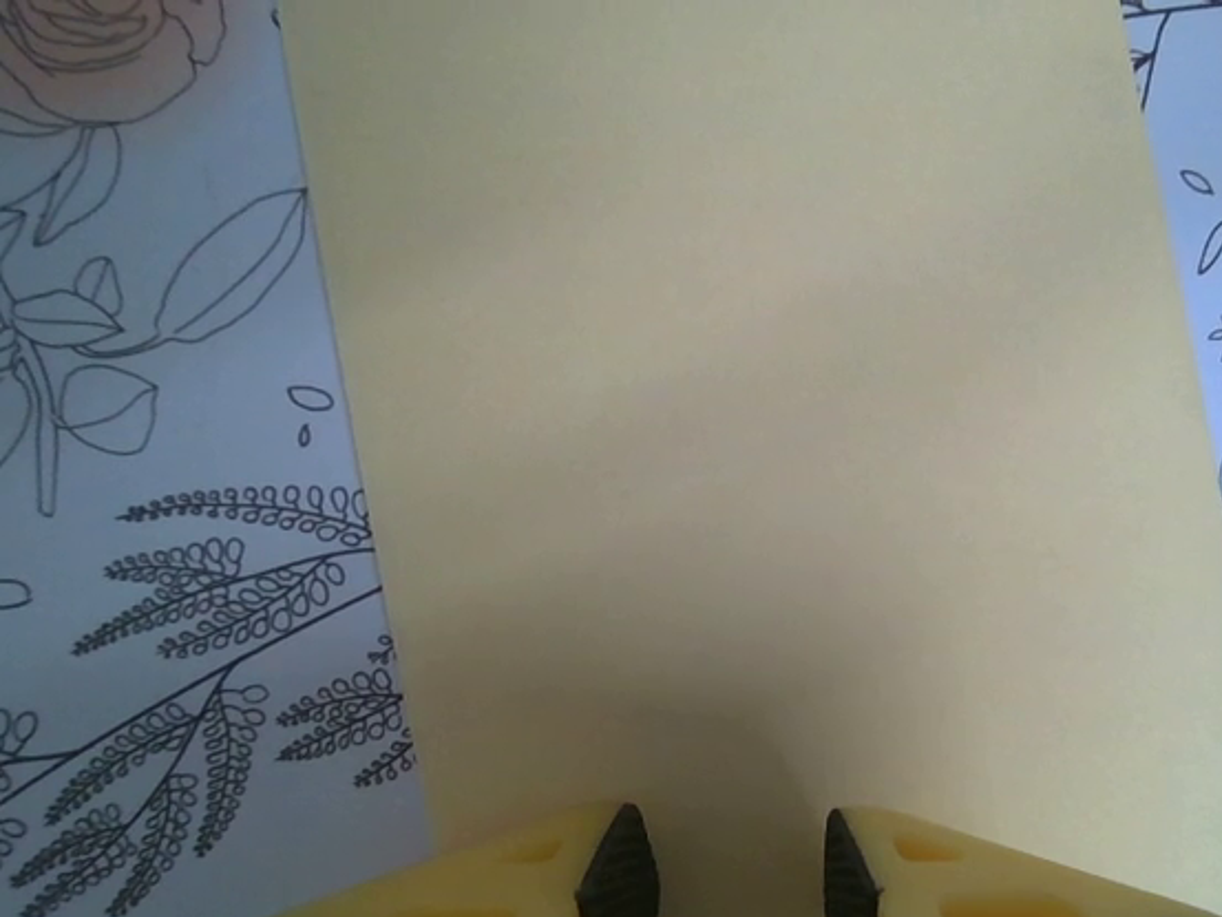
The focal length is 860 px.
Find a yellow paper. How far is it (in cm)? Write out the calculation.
Pixel: (763, 343)
Endpoints: (384, 566), (1200, 411)
Apparent span = sqrt((1200 - 384)**2 + (566 - 411)**2) = 831 px
Physical span ~ 10.0 cm
Depth = focal length * physical span / apparent span = 860 * 10.0 / 831 = 10.3 cm
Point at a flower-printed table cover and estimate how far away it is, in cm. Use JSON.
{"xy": [208, 763], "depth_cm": 8.6}
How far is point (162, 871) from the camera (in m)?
0.09
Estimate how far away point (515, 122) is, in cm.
9.5
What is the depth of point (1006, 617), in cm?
10.3
